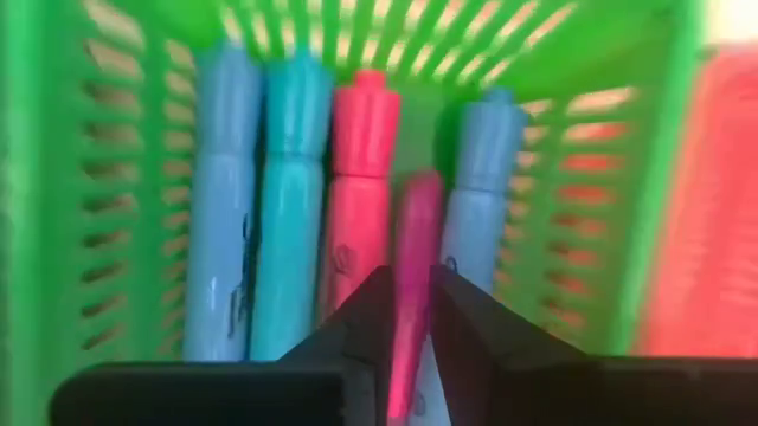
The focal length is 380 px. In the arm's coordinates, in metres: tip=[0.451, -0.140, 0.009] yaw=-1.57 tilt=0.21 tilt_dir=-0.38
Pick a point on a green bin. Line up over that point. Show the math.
Green bin: pixel (49, 178)
Going straight down, the gripper lands at: (412, 280)
Error right in the image ~ -0.071 m
Error up in the image ~ 0.032 m
Image right, in the arm's axes = (cos(yaw), sin(yaw)) = (cos(-1.57), sin(-1.57)) = (0.001, -1.000)
Image up, in the arm's axes = (-sin(yaw), cos(yaw)) = (1.000, 0.001)
Move = error right * image right + error up * image up = -0.071 * (0.001, -1.000) + 0.032 * (1.000, 0.001) = (0.032, 0.071) m
New position = tip + move = (0.451, -0.140) + (0.032, 0.071) = (0.483, -0.069) m
Distance to move = sqrt(0.032**2 + 0.071**2) = 0.078 m
Lined up before the move (within 0.02 m)? 0.078 >= 0.02, so no
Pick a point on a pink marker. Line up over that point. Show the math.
Pink marker: pixel (416, 231)
Going straight down, the gripper lands at: (412, 280)
Error right in the image ~ 0.001 m
Error up in the image ~ 0.014 m
Image right, in the arm's axes = (cos(yaw), sin(yaw)) = (cos(-1.57), sin(-1.57)) = (0.001, -1.000)
Image up, in the arm's axes = (-sin(yaw), cos(yaw)) = (1.000, 0.001)
Move = error right * image right + error up * image up = 0.001 * (0.001, -1.000) + 0.014 * (1.000, 0.001) = (0.014, -0.001) m
New position = tip + move = (0.451, -0.140) + (0.014, -0.001) = (0.465, -0.141) m
Distance to move = sqrt(0.014**2 + (-0.001)**2) = 0.014 m
Lined up before the move (within 0.02 m)? 0.014 < 0.02, so yes
